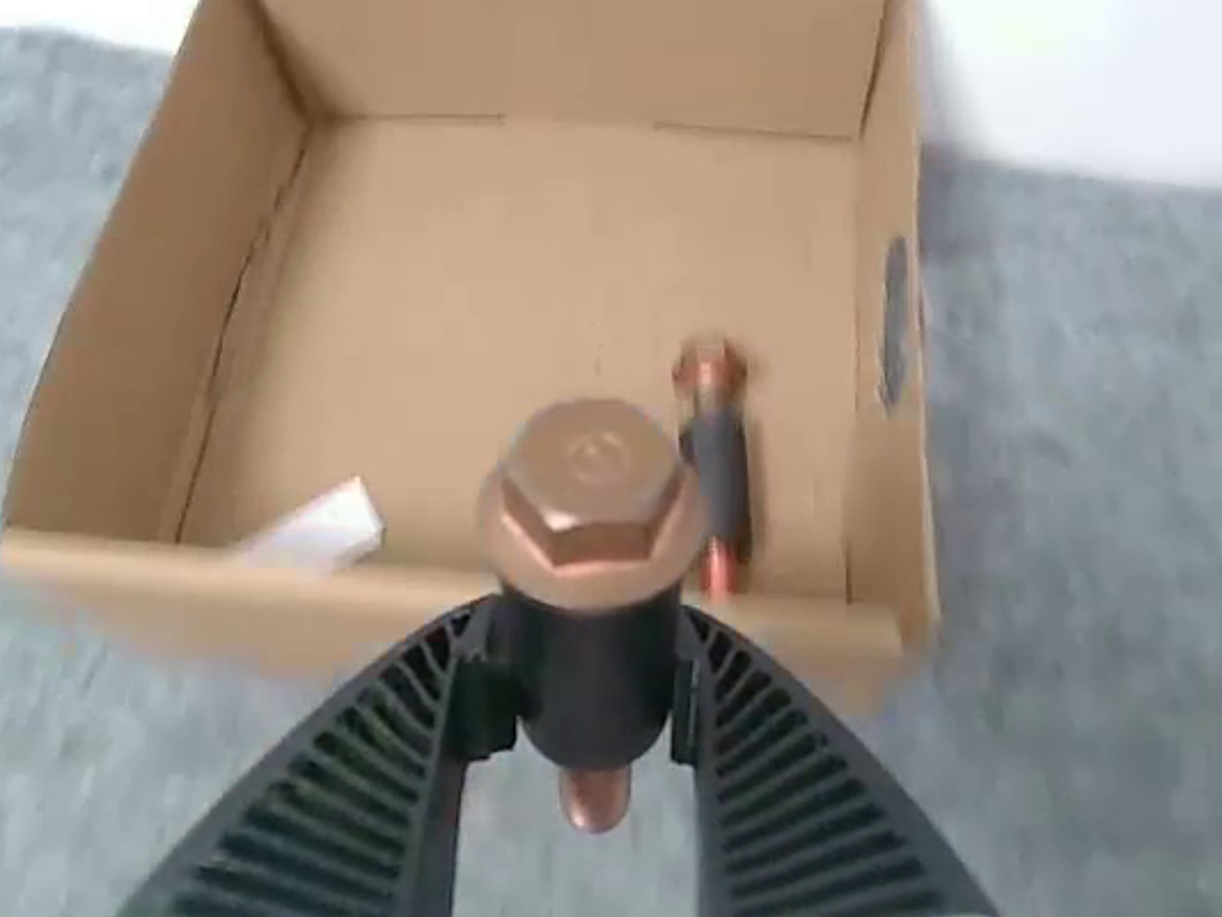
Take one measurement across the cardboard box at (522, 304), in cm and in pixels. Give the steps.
Actual span ≈ 20.3 cm
Edge pixels: (76, 292), (917, 315)
Span in the image = sqrt((917 - 76)^2 + (315 - 292)^2) = 841 px
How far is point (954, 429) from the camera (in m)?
0.299
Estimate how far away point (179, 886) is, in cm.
8.1
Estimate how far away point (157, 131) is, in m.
0.281
